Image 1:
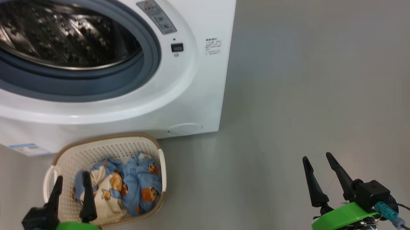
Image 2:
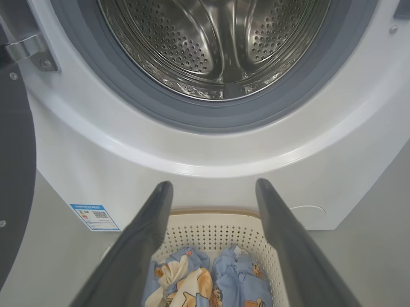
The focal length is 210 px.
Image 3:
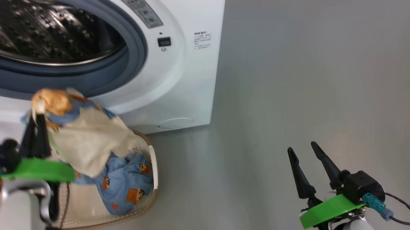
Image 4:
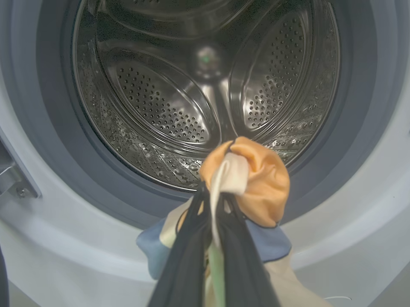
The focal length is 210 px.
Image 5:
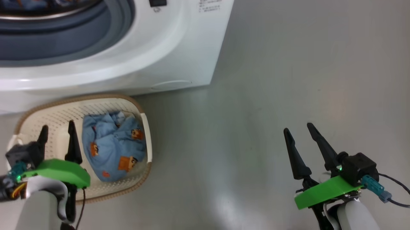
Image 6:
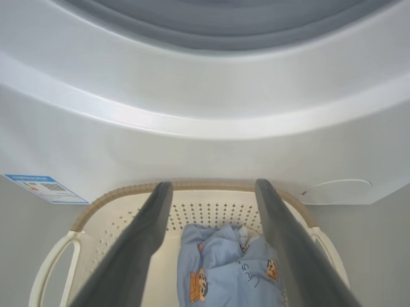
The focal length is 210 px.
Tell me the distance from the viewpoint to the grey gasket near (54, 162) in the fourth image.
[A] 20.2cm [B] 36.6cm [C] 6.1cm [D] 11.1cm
[A]
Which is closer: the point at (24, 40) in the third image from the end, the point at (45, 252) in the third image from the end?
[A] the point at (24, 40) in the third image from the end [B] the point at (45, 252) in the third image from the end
[A]
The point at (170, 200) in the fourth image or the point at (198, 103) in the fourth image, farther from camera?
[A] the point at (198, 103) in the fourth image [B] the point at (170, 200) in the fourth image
[A]
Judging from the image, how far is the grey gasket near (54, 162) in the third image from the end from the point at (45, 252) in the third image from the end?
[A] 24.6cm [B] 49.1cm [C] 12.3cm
[C]
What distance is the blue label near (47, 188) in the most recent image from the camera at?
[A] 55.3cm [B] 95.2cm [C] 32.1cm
[C]
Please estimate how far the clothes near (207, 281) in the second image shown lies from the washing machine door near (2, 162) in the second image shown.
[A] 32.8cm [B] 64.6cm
[A]
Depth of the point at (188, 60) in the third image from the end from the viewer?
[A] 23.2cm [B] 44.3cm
[B]
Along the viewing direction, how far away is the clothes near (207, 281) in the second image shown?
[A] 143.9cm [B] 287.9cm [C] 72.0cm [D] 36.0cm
[D]
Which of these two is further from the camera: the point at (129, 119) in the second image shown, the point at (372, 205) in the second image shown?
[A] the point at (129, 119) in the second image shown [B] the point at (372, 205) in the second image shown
[B]
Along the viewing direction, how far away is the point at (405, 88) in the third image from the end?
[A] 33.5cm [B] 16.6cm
[B]
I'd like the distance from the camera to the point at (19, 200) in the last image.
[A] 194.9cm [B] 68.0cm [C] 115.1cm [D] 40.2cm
[D]
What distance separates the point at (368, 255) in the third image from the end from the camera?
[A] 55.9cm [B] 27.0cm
[B]
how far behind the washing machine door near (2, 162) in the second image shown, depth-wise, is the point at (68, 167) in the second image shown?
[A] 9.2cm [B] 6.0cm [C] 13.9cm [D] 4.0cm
[C]
